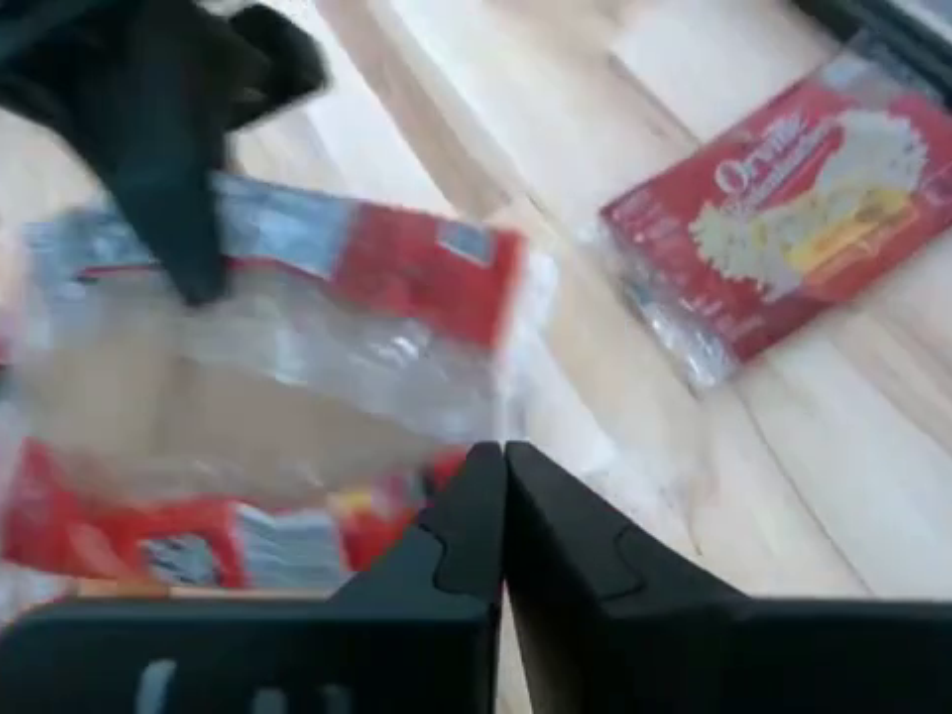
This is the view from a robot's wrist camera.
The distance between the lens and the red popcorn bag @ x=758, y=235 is 313 mm.
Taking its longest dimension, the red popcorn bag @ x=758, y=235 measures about 174 mm.
